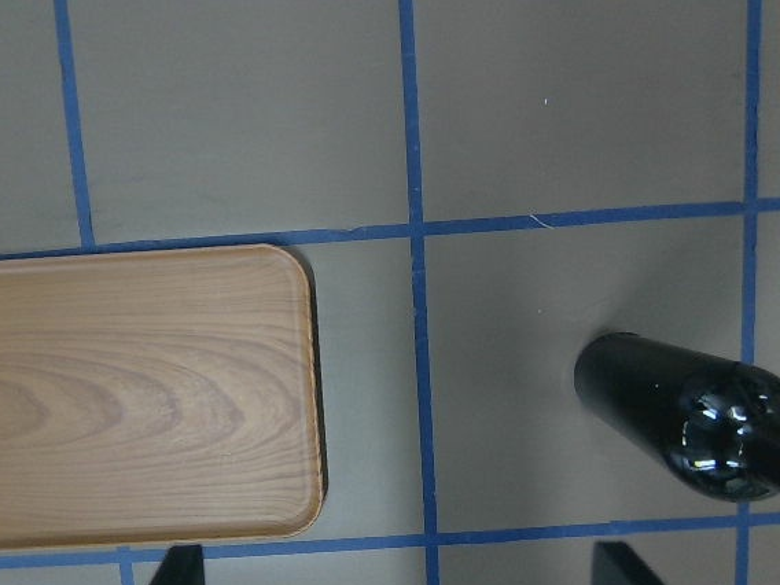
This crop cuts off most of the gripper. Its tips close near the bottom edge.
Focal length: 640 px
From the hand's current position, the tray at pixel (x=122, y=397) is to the left.
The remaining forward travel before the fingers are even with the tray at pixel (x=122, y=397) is 13 in.
